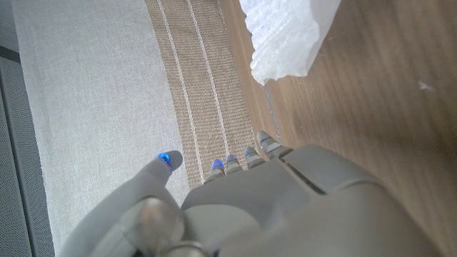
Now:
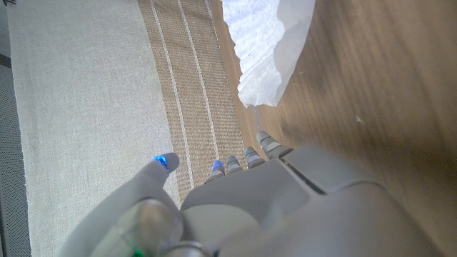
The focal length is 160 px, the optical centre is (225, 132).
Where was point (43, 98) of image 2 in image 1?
[52, 92]
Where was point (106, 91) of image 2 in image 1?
[113, 81]
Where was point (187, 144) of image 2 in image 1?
[195, 134]
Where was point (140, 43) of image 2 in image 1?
[144, 30]
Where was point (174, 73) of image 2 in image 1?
[180, 60]
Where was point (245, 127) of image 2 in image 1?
[256, 114]
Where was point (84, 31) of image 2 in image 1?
[87, 20]
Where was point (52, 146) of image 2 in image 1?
[64, 139]
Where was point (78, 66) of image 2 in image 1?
[83, 58]
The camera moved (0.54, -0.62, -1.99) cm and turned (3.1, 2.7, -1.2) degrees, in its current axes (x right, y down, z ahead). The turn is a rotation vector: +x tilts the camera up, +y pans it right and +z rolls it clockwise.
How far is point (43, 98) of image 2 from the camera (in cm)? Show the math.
Match in image 1: (52, 92)
Lens distortion: small
Without the rotation = (52, 92) rotated by (-3.1, -2.7, 1.2) degrees = (38, 95)
Parallax in x = 38 - 43 = -5 px, too small to triangulate
Depth ≈ 60.2 cm
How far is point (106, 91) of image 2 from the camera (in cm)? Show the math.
Match in image 1: (113, 81)
Lens distortion: small, but non-square pixels can throw off triangulation
Depth ≈ 61.1 cm
